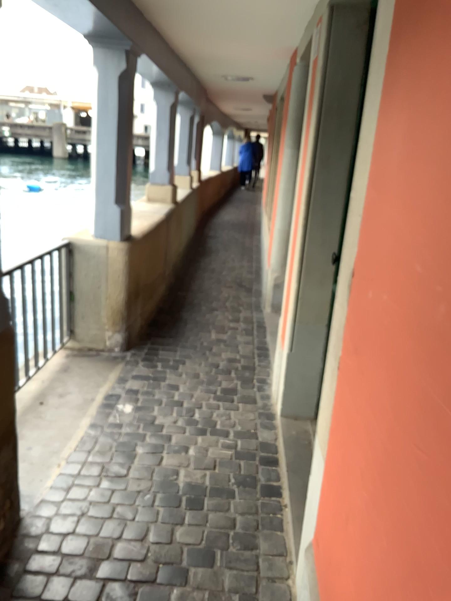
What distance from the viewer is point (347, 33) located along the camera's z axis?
2.12m

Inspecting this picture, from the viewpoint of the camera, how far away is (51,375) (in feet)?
9.80

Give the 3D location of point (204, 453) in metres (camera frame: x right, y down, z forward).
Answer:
(-0.09, 0.73, 2.32)

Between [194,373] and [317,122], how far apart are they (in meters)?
1.64

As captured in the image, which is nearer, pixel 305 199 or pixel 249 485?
pixel 249 485

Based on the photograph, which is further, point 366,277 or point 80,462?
point 80,462

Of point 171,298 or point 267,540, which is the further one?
point 171,298

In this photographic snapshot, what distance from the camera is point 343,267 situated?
4.48 ft

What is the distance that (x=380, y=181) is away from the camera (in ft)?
3.31

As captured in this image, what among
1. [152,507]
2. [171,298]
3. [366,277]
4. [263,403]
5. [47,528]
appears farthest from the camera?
[171,298]

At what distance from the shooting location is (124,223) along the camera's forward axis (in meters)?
3.22

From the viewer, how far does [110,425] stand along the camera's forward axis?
2.51m

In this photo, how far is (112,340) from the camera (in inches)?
132

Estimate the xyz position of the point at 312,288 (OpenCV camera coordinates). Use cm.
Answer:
(41, -2, 237)

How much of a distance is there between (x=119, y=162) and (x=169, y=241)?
1.68 meters

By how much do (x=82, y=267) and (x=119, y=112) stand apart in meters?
0.98

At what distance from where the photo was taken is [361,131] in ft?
4.88

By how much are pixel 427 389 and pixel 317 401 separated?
1869 millimetres

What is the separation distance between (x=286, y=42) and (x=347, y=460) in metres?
3.36

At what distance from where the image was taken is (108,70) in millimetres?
2896

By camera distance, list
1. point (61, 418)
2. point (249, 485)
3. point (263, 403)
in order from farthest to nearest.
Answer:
point (263, 403) → point (61, 418) → point (249, 485)

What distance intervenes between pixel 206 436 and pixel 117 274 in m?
1.27

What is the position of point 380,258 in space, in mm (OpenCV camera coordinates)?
(296, -68, 961)
